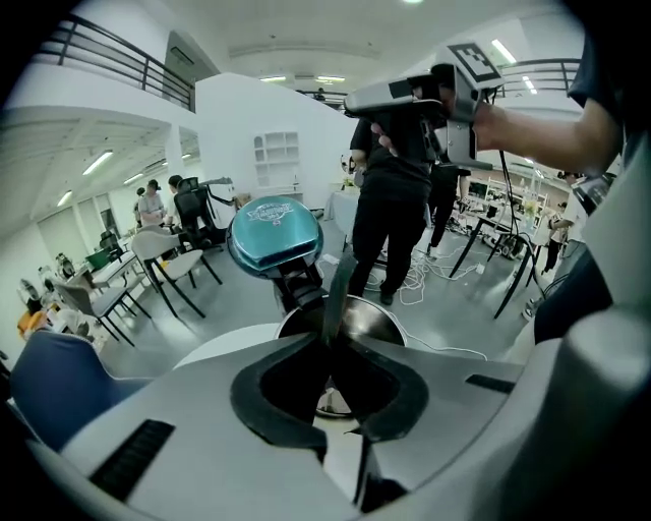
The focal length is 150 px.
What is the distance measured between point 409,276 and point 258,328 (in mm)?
1726

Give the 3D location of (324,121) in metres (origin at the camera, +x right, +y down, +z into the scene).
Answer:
(-0.039, -3.480, 3.137)

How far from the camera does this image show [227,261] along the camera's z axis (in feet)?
6.97

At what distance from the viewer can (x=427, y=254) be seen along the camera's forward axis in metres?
2.02

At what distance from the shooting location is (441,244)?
2366 mm

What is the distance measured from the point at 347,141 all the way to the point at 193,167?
232.10 inches

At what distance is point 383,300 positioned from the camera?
4.394ft

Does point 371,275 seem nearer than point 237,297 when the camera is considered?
No

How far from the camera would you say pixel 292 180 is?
3640 mm

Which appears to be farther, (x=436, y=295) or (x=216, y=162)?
(x=216, y=162)

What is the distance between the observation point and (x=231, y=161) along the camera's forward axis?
305.3 cm

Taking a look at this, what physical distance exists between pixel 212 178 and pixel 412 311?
4.83 meters

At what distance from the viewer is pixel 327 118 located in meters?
3.11

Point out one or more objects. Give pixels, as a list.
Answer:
- tea bag (336,294)

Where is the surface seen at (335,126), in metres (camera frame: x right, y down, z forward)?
(0.222, -3.415, 3.253)

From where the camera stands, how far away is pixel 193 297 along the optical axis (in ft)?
4.67

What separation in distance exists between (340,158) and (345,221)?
10.467 feet

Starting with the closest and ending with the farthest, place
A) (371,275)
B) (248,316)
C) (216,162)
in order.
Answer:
(248,316)
(371,275)
(216,162)
